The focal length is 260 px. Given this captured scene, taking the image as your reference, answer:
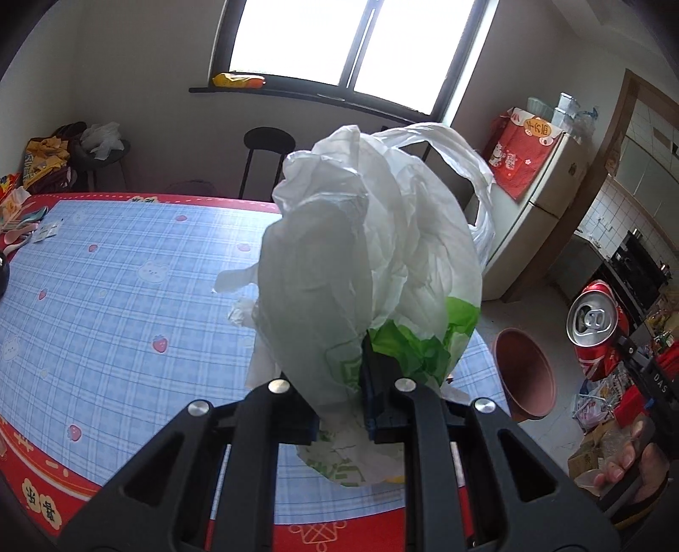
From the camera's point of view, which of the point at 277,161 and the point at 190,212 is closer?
the point at 190,212

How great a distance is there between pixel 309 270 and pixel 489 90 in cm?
192.9

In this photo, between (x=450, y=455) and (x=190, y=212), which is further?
(x=190, y=212)

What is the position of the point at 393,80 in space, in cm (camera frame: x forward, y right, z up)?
(124.1, 32.5, 116.1)

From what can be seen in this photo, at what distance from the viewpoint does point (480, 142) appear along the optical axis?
58.23 inches

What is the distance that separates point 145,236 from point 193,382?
1.128 feet

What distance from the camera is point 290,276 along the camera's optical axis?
74mm

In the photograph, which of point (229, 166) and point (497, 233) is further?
point (497, 233)

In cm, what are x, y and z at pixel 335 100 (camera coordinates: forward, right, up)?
(112.6, -1.9, 87.9)

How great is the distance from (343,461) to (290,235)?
88 millimetres

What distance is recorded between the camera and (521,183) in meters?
1.233

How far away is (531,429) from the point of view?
1.066 meters

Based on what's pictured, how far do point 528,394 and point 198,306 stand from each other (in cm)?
83.5

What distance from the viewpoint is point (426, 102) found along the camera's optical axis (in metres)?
1.398

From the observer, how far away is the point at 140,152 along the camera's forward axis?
961 millimetres

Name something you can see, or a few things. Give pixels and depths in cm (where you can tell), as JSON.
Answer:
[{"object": "table", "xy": [106, 288]}, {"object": "floor", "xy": [559, 429]}, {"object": "black stool", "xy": [267, 145], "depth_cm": 105.4}]

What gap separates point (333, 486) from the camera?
0.781 feet

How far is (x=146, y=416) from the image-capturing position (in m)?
0.225
